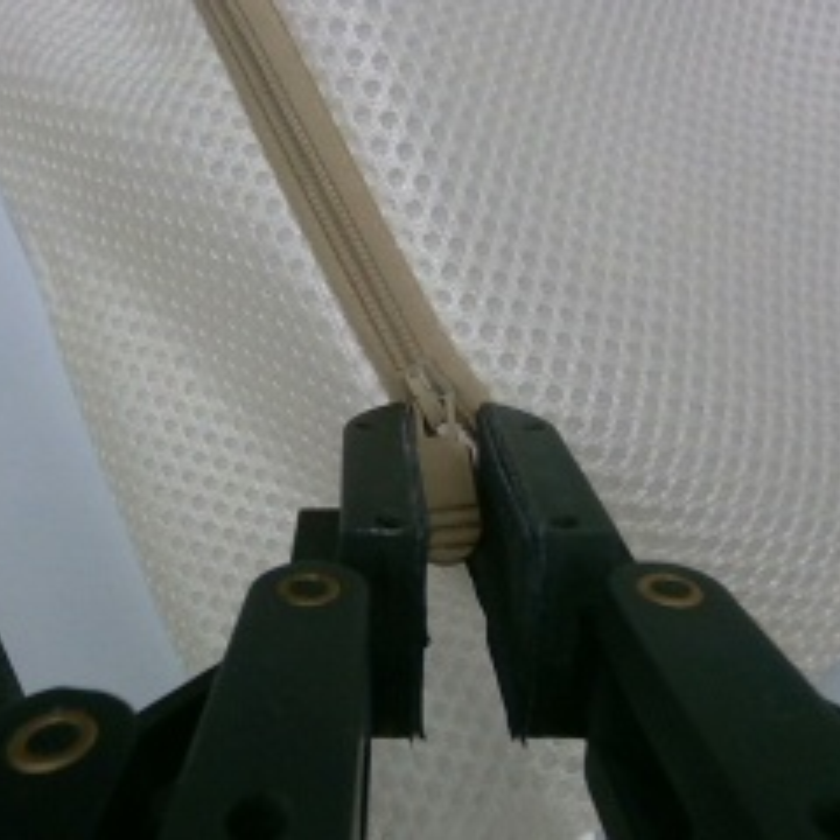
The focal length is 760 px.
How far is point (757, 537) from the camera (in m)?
0.119
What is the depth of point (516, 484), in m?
0.080
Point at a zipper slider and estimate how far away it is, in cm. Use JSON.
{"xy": [446, 446], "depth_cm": 9.5}
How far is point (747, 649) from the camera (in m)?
0.059
